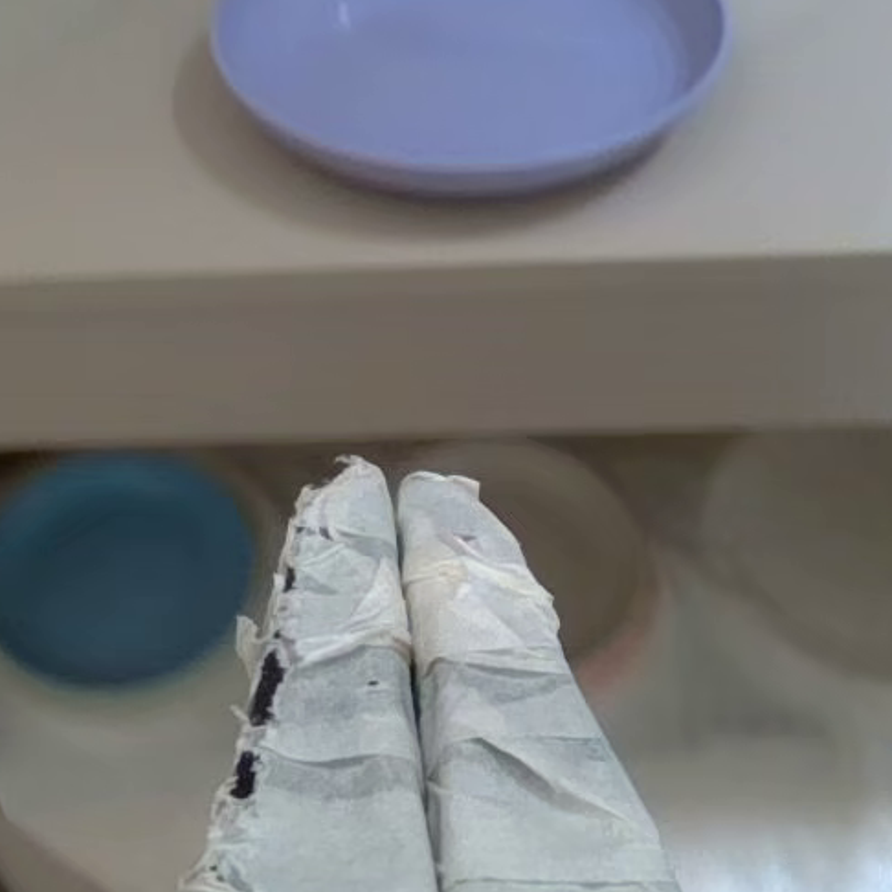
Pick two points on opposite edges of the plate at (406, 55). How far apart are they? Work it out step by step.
Actual span ≈ 19.6 cm
Edge pixels: (211, 55), (724, 55)
Span in pixels = 724 - 211 = 513 px
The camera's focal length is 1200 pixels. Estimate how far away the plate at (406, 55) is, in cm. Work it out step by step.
Depth = focal length * actual span / span in pixels = 1200 * 19.6 / 513 = 45.8 cm
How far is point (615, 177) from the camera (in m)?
0.440
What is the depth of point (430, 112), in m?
0.462
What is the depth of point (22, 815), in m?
0.825
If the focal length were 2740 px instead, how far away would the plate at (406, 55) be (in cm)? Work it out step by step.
Depth = focal length * actual span / span in pixels = 2740 * 19.6 / 513 = 104.7 cm
